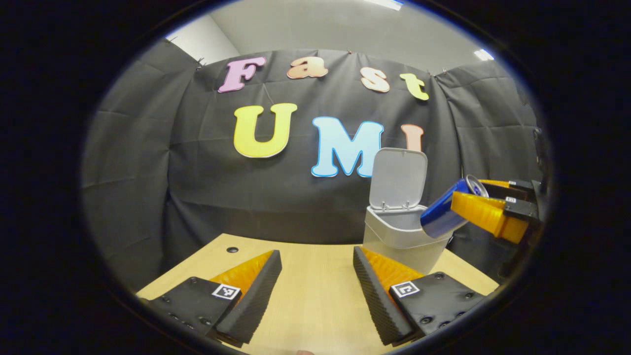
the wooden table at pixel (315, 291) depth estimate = 42.7 cm.
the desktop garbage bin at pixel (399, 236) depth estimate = 29.6 cm.
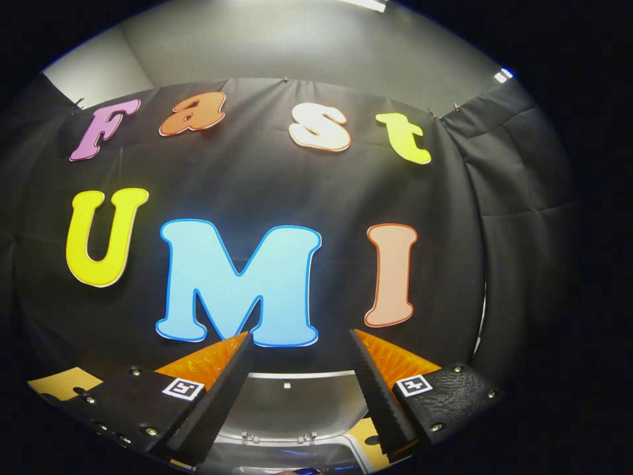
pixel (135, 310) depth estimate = 30.7 cm.
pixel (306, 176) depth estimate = 48.0 cm.
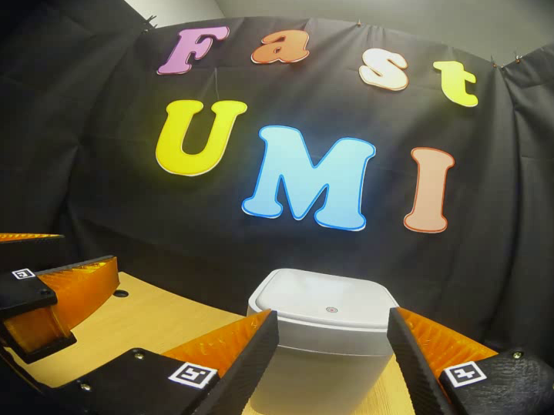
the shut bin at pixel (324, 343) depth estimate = 22.5 cm.
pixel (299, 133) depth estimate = 68.9 cm.
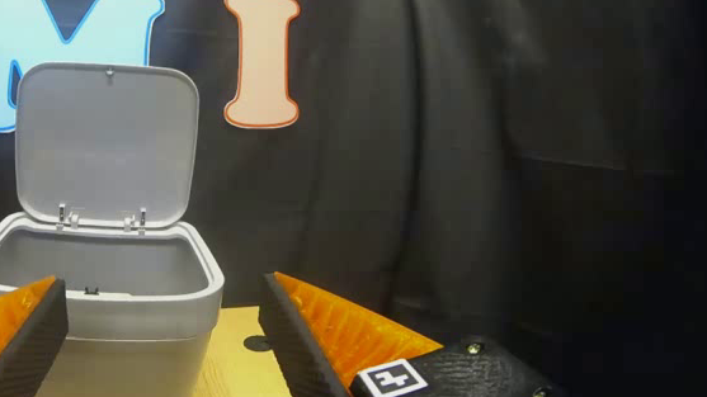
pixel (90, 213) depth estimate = 36.7 cm.
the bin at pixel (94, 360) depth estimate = 23.3 cm.
